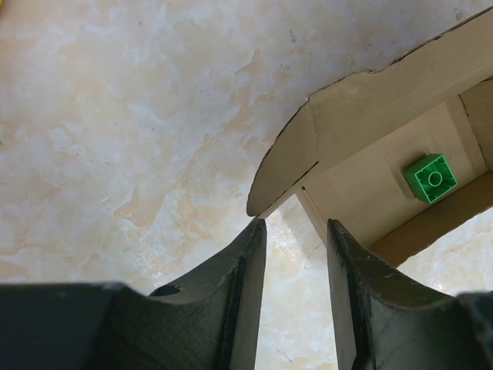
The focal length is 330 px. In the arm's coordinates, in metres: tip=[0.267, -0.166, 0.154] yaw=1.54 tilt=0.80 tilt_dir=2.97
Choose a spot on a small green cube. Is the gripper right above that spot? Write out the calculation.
Small green cube: pixel (430, 176)
Spot straight below the gripper: (273, 194)
Error right in the picture ≈ 0.142 m
Error up in the picture ≈ 0.014 m
Picture right, in the arm's axes = (cos(yaw), sin(yaw)) = (cos(1.54), sin(1.54)) = (0.031, 1.000)
Picture up, in the arm's axes = (-sin(yaw), cos(yaw)) = (-1.000, 0.031)
Move = error right * picture right + error up * picture up = 0.142 * (0.031, 1.000) + 0.014 * (-1.000, 0.031) = (-0.010, 0.142) m
Goal = tip + move = (0.267, -0.166) + (-0.010, 0.142) = (0.257, -0.024) m
Length of the move = sqrt((-0.010)^2 + 0.142^2) = 0.142 m
Lined up (within 0.02 m)? 0.142 >= 0.02, so no
